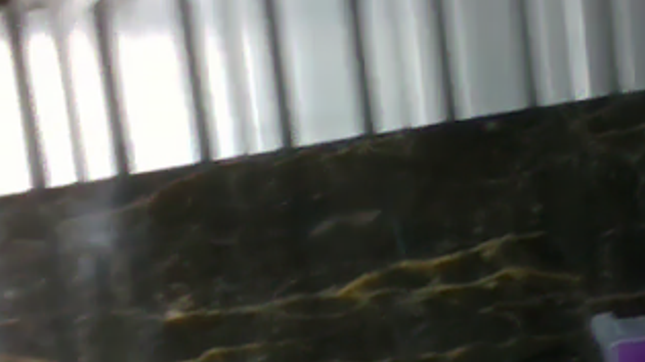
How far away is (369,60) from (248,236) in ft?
0.325

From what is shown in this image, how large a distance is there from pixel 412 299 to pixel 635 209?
4.45 inches

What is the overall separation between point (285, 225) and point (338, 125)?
2.08 inches

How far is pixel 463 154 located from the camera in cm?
42.6

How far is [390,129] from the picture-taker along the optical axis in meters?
0.429

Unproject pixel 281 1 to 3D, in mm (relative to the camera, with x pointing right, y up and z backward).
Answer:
(-19, 83, -428)

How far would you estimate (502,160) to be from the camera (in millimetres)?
425

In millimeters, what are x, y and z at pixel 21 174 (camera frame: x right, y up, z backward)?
(-137, 3, -441)

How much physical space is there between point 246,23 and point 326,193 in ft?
0.284

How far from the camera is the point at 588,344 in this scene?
16.87 inches

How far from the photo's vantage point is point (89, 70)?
436mm

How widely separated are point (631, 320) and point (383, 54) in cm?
16.8

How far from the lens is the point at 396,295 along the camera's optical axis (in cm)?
43.3

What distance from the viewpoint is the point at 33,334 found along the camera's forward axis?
1.459ft

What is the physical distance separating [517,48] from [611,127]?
0.058 m

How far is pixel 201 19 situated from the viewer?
1.413ft

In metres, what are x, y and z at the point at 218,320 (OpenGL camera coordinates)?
(-0.048, -0.065, -0.439)

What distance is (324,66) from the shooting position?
42.9 centimetres
